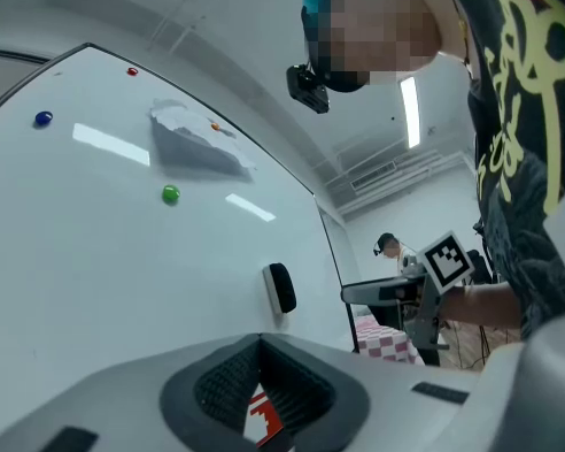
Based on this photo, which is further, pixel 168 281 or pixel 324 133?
pixel 324 133

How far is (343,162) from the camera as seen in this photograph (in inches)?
142.01

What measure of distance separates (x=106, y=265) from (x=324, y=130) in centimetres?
339.5

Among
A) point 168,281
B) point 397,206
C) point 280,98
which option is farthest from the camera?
point 397,206

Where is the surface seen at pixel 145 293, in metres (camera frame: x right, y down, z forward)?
(-0.168, 0.080, 0.163)

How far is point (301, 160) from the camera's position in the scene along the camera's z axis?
323.7 cm

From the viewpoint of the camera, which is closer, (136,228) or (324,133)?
(136,228)

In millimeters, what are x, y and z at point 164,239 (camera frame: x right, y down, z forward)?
(-172, 16, 220)

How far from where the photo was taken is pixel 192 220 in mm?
279

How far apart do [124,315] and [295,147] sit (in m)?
3.39

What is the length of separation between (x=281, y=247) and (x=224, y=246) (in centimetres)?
21.4

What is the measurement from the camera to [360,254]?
12.536 feet

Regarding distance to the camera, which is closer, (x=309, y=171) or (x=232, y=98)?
(x=232, y=98)

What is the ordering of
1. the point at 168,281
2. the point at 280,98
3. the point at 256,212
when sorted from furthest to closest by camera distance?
the point at 280,98 > the point at 256,212 > the point at 168,281

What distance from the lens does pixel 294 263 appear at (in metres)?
0.52

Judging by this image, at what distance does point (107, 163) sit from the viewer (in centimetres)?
18.1

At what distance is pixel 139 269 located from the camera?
17.1 centimetres

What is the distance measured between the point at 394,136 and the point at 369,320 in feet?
11.58

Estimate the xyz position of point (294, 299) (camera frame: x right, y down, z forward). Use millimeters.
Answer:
(29, 161, 361)

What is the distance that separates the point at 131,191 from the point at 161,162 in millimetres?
94

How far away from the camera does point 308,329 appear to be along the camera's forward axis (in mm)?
431

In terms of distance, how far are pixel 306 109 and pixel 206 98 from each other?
1624 mm

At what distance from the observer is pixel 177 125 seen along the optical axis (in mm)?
317
